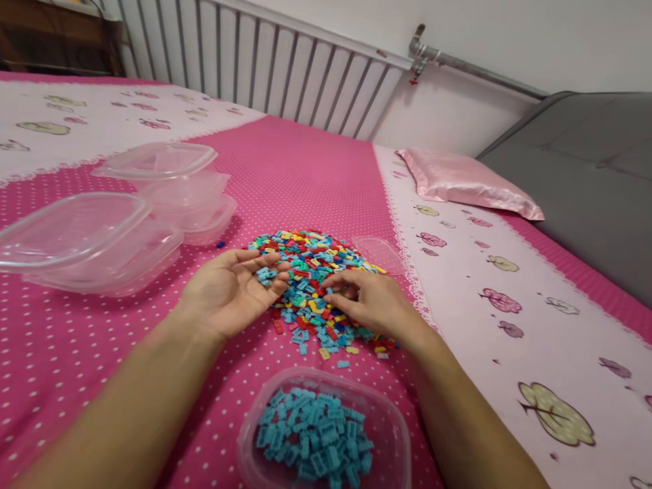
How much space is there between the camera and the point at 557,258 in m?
0.656

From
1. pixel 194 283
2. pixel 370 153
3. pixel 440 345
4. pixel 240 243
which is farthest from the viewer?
pixel 370 153

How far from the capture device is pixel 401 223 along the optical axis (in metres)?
0.594

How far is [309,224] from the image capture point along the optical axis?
45.6cm

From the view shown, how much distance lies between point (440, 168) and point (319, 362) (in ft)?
3.406

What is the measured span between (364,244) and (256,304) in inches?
11.46

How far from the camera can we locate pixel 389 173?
38.24 inches

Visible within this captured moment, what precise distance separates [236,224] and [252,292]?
0.222 metres

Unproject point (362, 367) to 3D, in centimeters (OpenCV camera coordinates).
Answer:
(4.2, 18.6, 24.1)

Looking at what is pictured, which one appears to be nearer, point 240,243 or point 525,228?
point 240,243

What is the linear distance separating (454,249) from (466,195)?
44.9cm

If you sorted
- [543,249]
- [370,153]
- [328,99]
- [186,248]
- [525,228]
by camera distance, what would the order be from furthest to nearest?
1. [328,99]
2. [370,153]
3. [525,228]
4. [543,249]
5. [186,248]

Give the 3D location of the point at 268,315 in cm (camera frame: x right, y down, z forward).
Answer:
(-7.1, 11.8, 26.4)

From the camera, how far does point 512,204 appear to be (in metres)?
0.837

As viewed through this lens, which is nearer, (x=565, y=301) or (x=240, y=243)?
(x=240, y=243)

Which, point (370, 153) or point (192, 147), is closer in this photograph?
point (192, 147)

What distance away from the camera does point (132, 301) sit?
0.775 ft

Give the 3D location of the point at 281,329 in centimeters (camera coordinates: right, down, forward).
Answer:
(-5.4, 13.5, 25.3)

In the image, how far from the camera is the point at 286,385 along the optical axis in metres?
0.207

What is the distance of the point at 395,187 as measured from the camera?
32.65 inches

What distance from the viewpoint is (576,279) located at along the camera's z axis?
57.5 centimetres

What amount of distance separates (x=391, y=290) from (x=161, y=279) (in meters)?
0.277

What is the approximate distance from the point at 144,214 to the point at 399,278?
1.250 feet
